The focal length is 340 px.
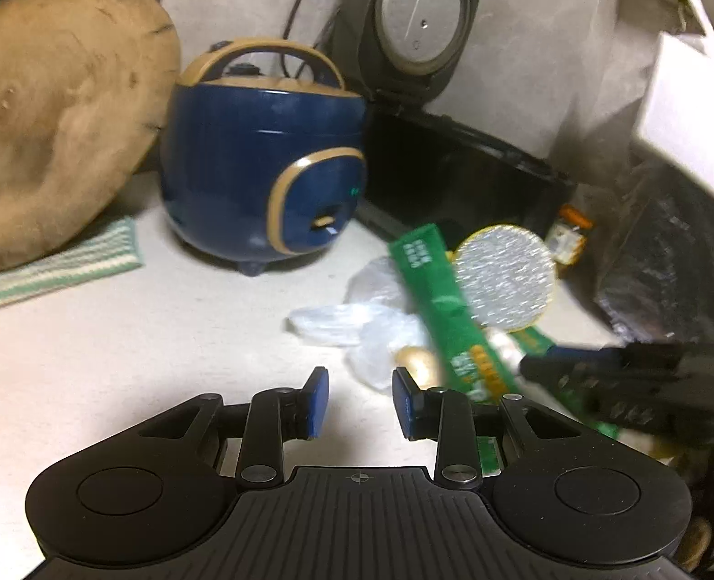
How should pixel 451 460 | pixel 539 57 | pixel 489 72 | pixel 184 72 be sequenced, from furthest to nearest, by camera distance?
pixel 489 72, pixel 539 57, pixel 184 72, pixel 451 460

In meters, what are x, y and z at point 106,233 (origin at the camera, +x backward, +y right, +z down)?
(-0.299, -0.279, -0.064)

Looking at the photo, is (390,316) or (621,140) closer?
(390,316)

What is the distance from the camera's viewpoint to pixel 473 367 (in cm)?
23.7

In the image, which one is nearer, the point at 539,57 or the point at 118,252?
the point at 118,252

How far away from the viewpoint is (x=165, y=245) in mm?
332

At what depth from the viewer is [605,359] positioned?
186mm

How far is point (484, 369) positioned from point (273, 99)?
0.252 metres

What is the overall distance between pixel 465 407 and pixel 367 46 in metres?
0.459

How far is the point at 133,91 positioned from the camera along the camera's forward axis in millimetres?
241

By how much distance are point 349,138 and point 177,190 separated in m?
0.159

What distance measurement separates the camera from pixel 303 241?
11.75 inches

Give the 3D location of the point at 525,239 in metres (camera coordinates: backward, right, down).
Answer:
(-0.310, 0.169, -0.052)

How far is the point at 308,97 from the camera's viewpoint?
0.224 metres

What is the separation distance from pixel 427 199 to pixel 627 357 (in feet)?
0.896

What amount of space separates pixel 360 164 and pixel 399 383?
229mm

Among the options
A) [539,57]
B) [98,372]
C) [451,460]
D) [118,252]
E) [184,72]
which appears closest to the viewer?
[451,460]

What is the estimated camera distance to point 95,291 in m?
0.252

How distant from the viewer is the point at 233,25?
314 millimetres

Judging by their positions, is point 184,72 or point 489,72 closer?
point 184,72

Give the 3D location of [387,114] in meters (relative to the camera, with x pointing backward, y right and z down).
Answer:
(-0.383, 0.038, -0.219)

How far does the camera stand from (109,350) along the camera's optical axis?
0.212m

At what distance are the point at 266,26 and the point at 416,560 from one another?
515 mm
